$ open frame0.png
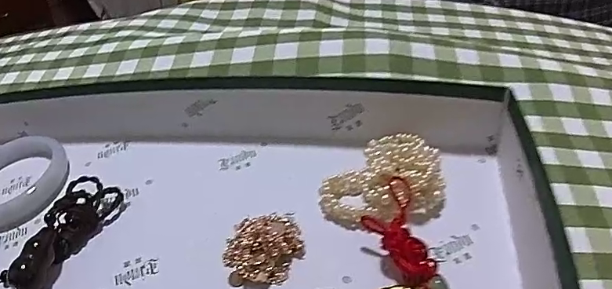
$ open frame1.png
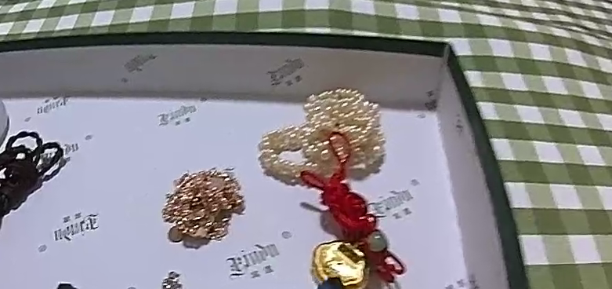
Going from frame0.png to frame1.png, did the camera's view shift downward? Yes.
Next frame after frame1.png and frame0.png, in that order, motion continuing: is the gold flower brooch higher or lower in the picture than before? Lower.
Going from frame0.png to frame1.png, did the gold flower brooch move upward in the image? Yes.
